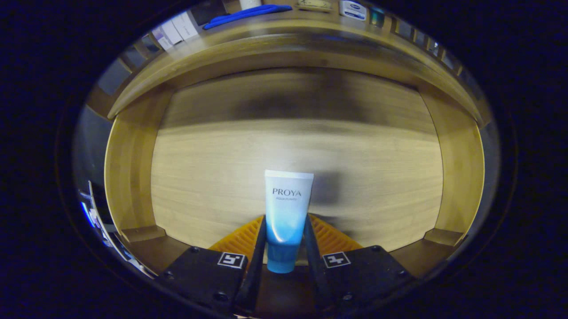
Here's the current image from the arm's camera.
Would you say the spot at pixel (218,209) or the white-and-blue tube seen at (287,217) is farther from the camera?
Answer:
spot at pixel (218,209)
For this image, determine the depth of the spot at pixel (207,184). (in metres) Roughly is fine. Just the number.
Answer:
0.15
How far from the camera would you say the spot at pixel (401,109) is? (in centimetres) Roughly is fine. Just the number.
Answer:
16
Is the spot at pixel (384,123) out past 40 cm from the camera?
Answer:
Nope
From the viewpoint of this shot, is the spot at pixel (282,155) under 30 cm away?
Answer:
Yep
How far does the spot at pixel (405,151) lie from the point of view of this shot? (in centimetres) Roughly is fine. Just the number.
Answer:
15
